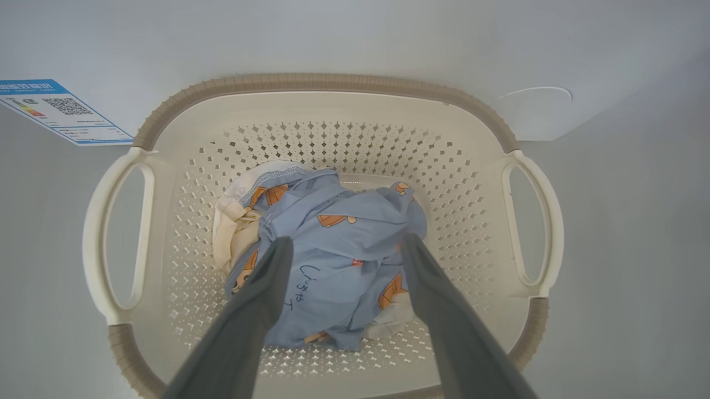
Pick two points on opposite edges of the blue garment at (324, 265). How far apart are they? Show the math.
Physical size ≈ 13.8 cm
Opposite edges: (312, 334), (339, 181)
Size in the image = √((339 − 312)² + (334 − 181)²) = 155 px
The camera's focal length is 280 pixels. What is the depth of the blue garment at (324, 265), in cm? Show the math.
Depth = focal length × physical size ÷ size in the image = 280 × 13.8 ÷ 155 = 24.9 cm
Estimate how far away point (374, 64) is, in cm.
20.3
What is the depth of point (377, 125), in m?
0.254
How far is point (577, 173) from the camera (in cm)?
38.9
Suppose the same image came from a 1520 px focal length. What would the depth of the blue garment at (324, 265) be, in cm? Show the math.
Depth = focal length × physical size ÷ size in the image = 1520 × 13.8 ÷ 155 = 135.3 cm
